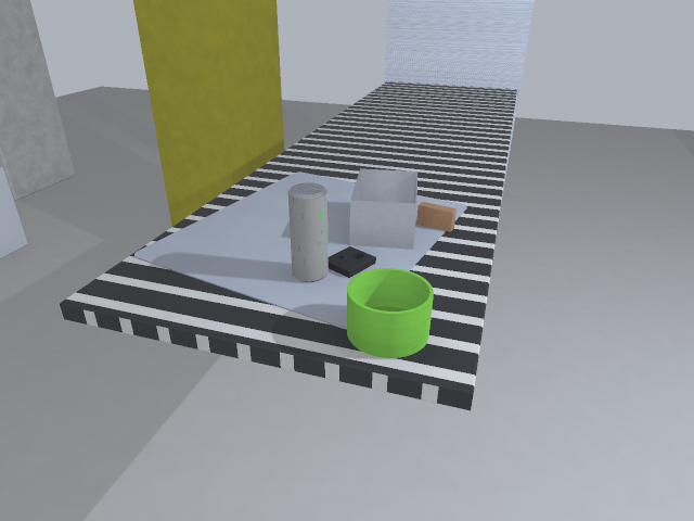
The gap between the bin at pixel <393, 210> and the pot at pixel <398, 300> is 177 mm.
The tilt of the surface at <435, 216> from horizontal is 90 degrees.
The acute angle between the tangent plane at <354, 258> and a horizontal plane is 7 degrees.
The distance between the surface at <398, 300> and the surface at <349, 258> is 140 mm.
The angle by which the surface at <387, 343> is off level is 89 degrees.
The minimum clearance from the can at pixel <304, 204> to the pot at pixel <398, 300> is 97 mm.
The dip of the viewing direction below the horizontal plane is 29 degrees.
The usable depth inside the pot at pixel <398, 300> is 55 mm.
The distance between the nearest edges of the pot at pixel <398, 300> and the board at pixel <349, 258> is 87 mm.
